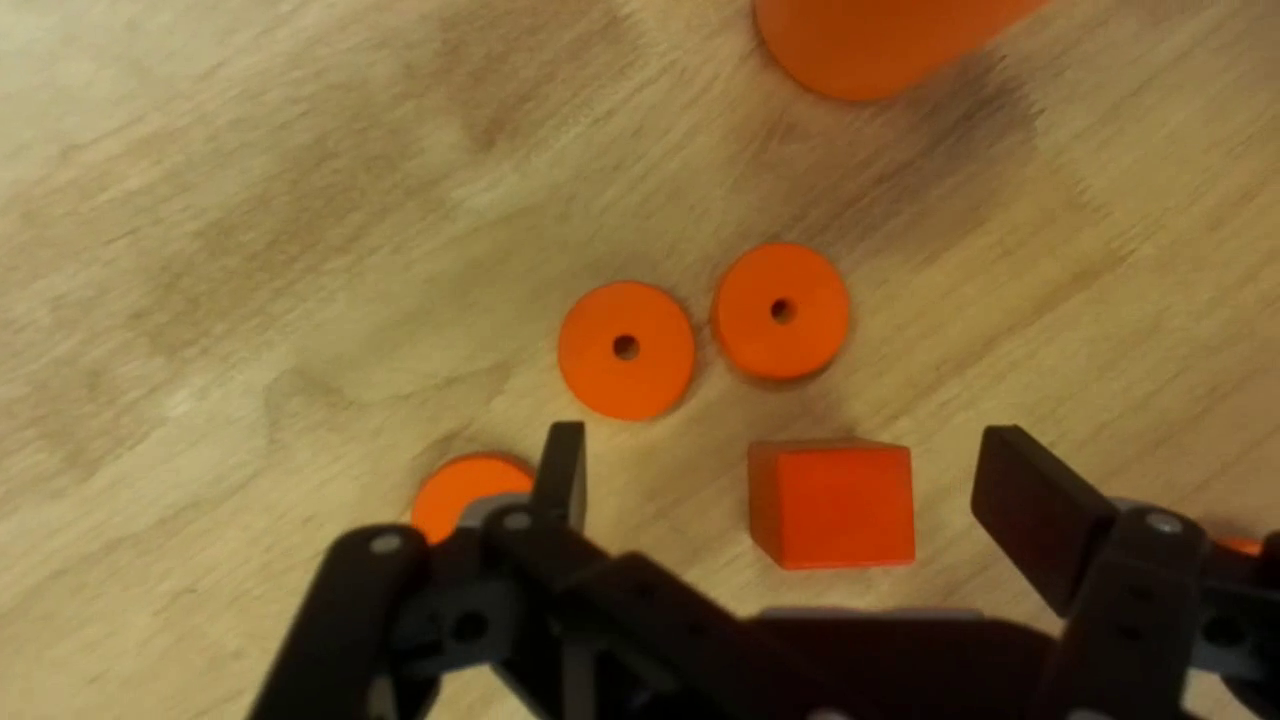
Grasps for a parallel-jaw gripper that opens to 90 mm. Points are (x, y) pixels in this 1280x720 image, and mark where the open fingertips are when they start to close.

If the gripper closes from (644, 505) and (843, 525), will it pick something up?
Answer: No

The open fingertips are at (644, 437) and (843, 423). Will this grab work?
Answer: No

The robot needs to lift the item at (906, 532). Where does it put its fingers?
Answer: [[666, 481], [955, 485]]

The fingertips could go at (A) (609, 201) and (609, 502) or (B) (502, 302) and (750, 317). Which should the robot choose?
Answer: A

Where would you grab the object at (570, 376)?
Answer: [[545, 279], [705, 421]]

